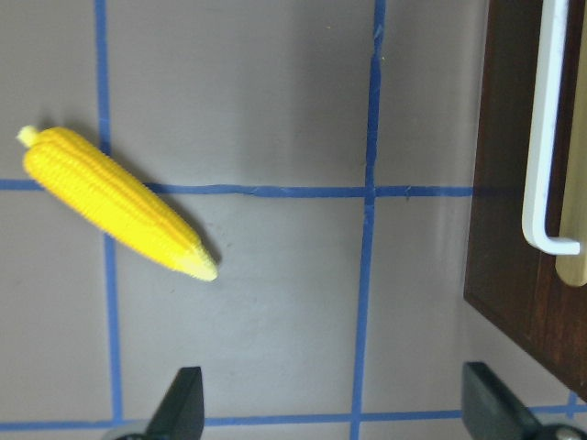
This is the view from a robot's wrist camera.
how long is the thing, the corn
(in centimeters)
21 centimetres
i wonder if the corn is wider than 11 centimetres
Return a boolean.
False
